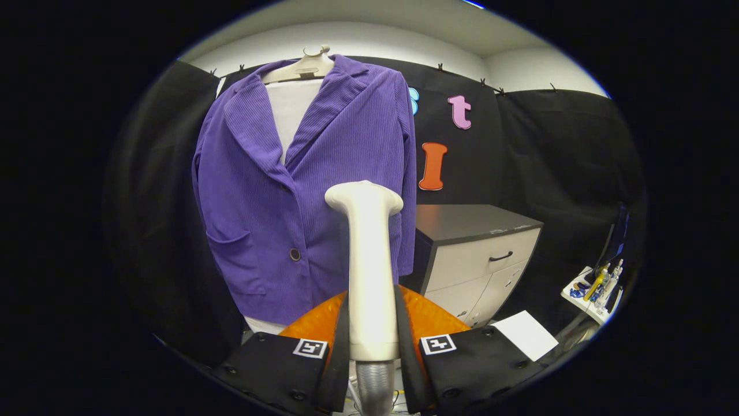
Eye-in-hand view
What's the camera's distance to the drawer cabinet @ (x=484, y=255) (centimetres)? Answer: It's about 43.8 centimeters away.
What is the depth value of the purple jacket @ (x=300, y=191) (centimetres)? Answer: Estimated at 27.5 centimeters.
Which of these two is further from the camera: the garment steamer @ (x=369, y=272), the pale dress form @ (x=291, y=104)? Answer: The farther one is the pale dress form.
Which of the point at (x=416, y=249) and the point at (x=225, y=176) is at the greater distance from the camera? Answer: That would be the point at (x=416, y=249).
